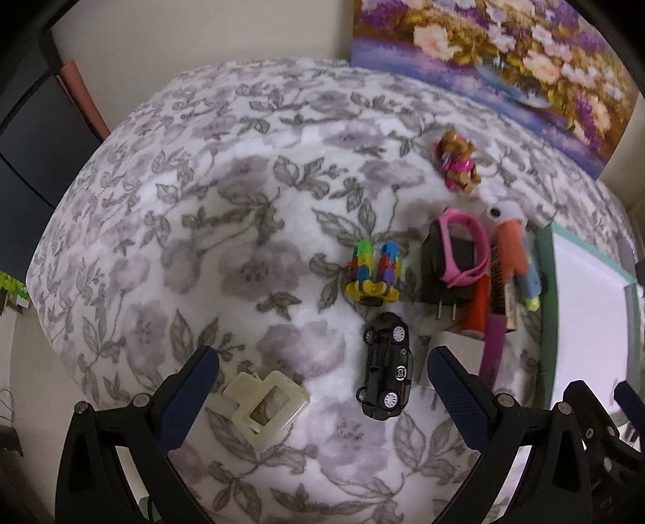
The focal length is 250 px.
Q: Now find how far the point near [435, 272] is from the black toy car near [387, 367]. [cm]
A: 7.6 centimeters
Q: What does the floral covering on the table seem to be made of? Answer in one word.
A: Fabric
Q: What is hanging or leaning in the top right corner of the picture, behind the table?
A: It is a colourful painting of flowers.
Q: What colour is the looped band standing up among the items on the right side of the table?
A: The looped band is pink.
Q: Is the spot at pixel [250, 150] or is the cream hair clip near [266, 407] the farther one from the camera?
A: the spot at pixel [250, 150]
